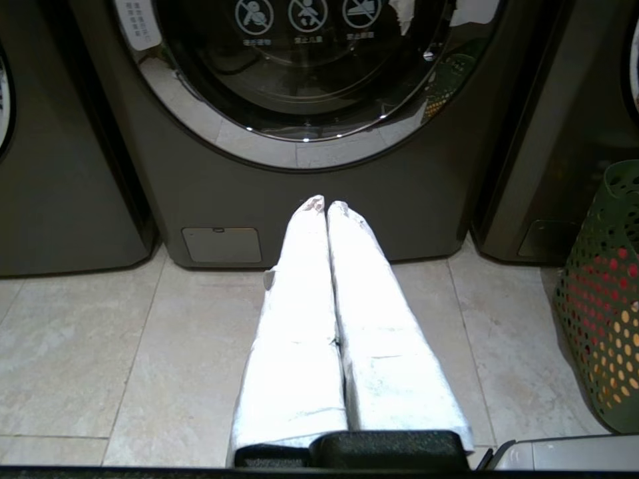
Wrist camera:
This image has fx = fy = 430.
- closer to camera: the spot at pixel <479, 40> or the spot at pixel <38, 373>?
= spot at pixel <479, 40>
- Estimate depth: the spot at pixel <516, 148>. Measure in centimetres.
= 82
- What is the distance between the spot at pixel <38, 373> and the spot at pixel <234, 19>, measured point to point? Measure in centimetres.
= 76
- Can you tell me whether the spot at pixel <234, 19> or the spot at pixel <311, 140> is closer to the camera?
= spot at pixel <234, 19>
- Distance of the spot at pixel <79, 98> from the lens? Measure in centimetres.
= 70
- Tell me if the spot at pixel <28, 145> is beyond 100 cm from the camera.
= no
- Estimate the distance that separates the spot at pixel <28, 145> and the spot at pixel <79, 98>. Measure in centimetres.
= 14
